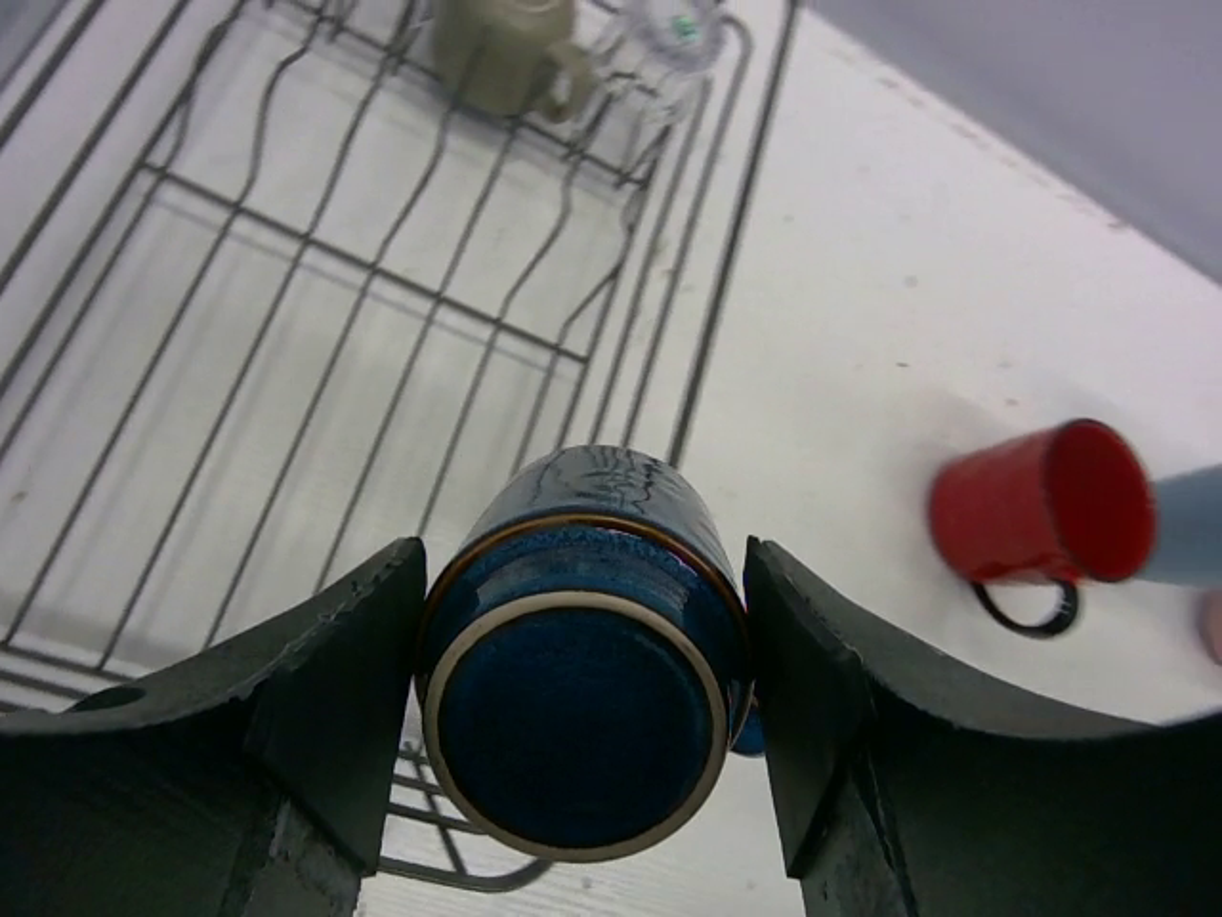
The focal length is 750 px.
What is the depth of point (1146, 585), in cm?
51.5
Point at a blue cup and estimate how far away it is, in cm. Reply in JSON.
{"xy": [583, 682], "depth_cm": 11.6}
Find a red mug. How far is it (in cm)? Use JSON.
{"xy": [1045, 511], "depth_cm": 37.2}
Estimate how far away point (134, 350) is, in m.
0.31
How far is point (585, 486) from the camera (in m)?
0.15
